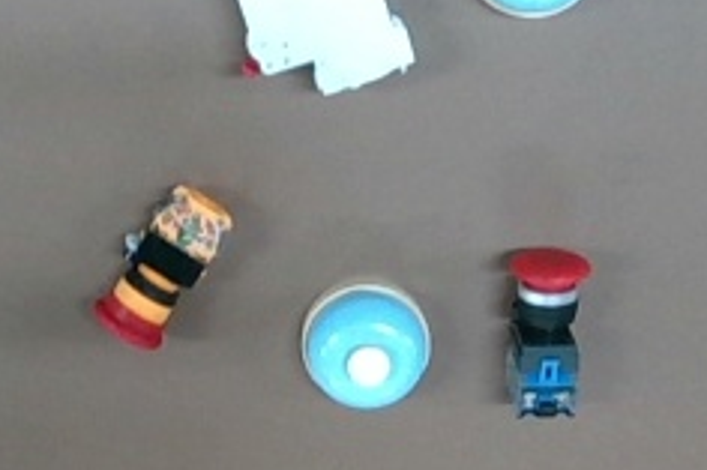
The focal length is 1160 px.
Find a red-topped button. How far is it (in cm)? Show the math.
Pixel: (546, 267)
Edge pixels: (510, 270), (591, 270)
Span in the image = 591 - 510 = 81 px
Physical span: about 3.8 cm
Depth = focal length * physical span / span in the image = 1160 * 3.8 / 81 = 54.4 cm
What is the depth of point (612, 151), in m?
0.557
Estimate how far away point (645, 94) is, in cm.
54.7
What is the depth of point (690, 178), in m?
0.561
